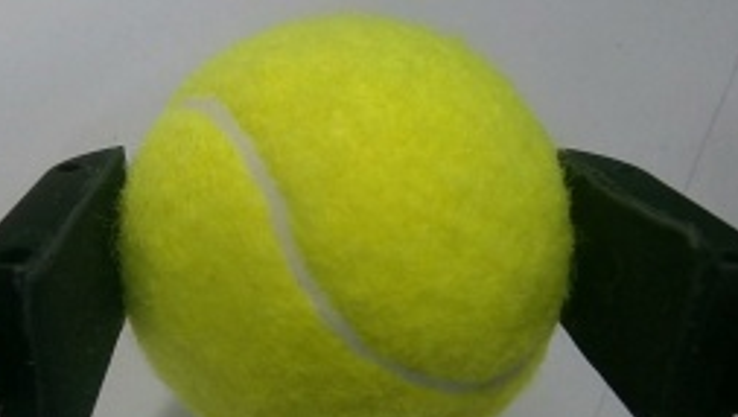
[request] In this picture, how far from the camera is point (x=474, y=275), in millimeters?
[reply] 83
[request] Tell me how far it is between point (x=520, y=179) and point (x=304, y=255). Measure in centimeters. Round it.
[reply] 3
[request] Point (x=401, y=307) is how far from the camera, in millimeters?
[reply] 80
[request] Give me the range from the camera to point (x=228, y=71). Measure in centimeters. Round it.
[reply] 9
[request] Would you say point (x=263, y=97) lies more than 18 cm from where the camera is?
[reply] no
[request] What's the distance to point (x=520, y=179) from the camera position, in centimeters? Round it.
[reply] 9
